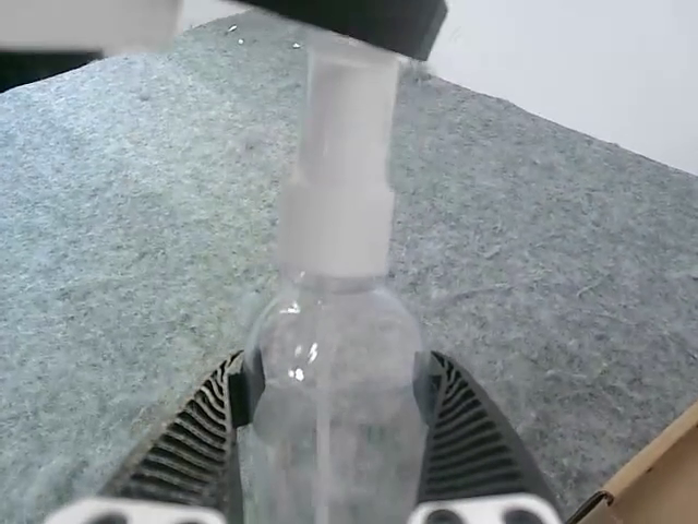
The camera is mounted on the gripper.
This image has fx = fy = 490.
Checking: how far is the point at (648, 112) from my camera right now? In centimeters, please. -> 38 cm
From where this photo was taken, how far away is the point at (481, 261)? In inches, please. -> 12 in
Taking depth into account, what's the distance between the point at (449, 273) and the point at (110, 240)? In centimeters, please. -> 22 cm
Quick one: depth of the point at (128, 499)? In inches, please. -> 3 in
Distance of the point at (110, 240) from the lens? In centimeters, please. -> 33 cm
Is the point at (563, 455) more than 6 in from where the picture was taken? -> yes
